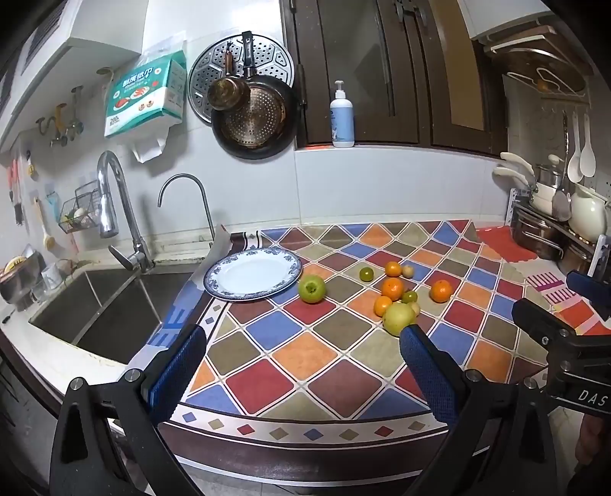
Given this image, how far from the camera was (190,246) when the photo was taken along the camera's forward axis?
0.666 metres

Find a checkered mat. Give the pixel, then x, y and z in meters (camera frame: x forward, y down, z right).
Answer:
[317, 363], at (0.291, 0.138, 0.020)

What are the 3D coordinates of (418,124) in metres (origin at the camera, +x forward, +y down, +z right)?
(0.549, -0.397, 0.342)

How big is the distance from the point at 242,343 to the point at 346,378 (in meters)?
0.163

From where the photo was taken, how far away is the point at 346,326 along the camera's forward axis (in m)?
0.346

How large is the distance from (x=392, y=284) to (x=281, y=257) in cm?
27.1

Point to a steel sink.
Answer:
(99, 305)

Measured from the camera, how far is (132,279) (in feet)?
1.891

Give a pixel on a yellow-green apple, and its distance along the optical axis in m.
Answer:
(398,318), 0.300 m

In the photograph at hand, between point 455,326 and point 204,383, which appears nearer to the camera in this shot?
point 204,383

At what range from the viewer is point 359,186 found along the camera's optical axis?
58.7 centimetres

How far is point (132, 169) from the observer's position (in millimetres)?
563

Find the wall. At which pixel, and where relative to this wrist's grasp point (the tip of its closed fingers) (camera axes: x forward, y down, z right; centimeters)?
(254,187), offset (46.9, -22.6, -12.8)

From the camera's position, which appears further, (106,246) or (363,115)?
(106,246)

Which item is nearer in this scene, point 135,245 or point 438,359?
point 438,359

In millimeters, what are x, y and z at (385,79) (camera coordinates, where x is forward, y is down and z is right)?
(498, -518, 239)

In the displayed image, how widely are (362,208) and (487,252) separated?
1.241ft

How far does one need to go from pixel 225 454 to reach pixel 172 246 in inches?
25.54

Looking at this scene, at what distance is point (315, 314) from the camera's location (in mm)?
378

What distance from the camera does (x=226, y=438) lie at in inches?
7.65

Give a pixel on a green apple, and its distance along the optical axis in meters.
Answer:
[311,289], 0.390 meters

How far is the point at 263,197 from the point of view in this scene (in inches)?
24.04
